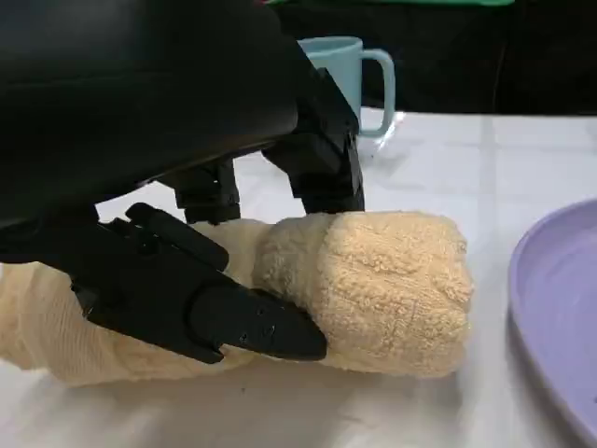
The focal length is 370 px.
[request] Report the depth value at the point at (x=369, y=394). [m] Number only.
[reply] 0.151
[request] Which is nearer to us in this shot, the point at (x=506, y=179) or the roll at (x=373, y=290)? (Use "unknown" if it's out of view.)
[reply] roll at (x=373, y=290)
